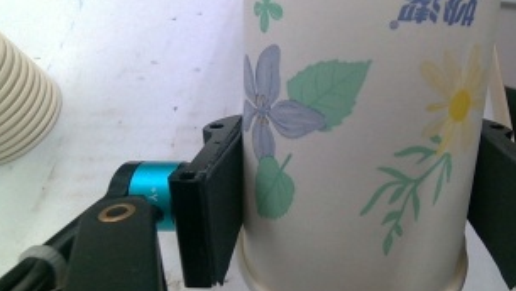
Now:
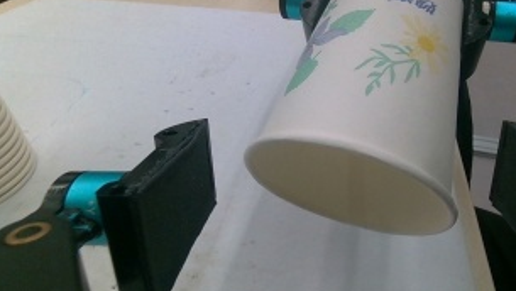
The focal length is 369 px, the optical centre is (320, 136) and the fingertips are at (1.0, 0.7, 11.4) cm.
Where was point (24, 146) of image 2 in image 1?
[43, 80]
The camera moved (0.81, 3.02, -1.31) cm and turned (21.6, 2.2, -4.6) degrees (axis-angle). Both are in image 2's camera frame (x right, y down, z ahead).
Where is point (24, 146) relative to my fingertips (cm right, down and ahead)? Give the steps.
In image 1: (43, 80)
Lens distortion: small
Corrected for the turn = (43, 80) rotated by (-21.6, -2.2, 4.6) degrees = (19, 197)
Parallax in y = 197 − 146 = 51 px
Pixels from centre = 197 − 136 = 61 px
Depth = (focal length × move down − pixels from centre × move ahead) ÷ parallax = (369 × 3.02 − 61 × (-1.31)) ÷ 51 = (1114.38 − (-79.91)) ÷ 51 = 1194.29 ÷ 51 = 23.4 cm
Right of the camera ≈ -19.0 cm
Down from the camera ≈ 0.6 cm
Offset = (right, down, depth) − fingertips = (-19.0, 0.6, 23.4) − (1.0, 0.7, 11.4) = (-20.0, -0.1, 12.0) cm
Between the fingers? no
